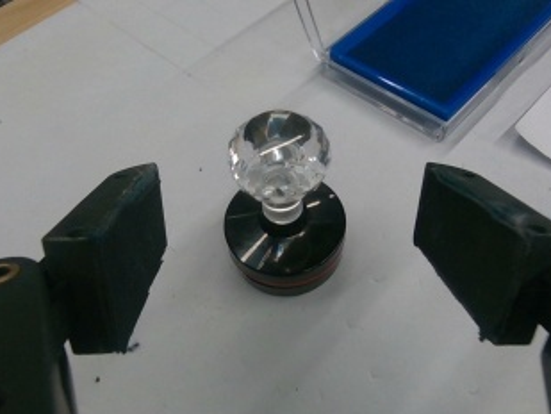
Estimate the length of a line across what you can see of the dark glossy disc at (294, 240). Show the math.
Physical size ≈ 4.7 cm
Edge pixels: (229, 246), (343, 236)
Size in pixels = sqrt((343 - 229)^2 + (246 - 236)^2) = 114 px
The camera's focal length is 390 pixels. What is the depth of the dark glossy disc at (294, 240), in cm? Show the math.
Depth = focal length * physical size / size in pixels = 390 * 4.7 / 114 = 16.1 cm
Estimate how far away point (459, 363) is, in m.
0.151
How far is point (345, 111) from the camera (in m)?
0.226
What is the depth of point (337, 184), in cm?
20.0
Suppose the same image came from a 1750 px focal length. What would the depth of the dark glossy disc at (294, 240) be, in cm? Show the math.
Depth = focal length * physical size / size in pixels = 1750 * 4.7 / 114 = 72.1 cm
